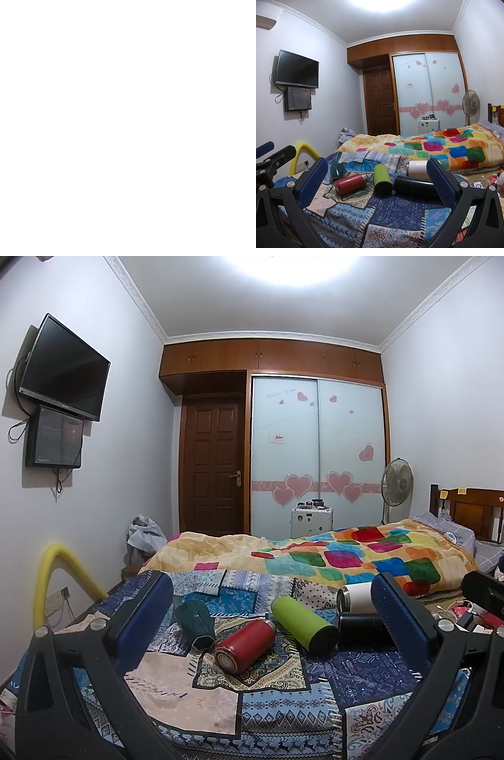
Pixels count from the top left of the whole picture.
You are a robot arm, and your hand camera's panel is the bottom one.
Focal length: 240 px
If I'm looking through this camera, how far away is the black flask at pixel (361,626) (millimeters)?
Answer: Around 357 mm.
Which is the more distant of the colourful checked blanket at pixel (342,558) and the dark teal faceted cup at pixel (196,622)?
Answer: The colourful checked blanket.
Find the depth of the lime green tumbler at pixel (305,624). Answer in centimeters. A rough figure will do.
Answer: Around 38 cm.
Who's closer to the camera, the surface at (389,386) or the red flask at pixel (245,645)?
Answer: The red flask at pixel (245,645).
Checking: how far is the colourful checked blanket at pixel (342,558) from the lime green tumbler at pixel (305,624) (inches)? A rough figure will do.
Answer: Around 26 in.
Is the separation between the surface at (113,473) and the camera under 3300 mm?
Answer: Yes.
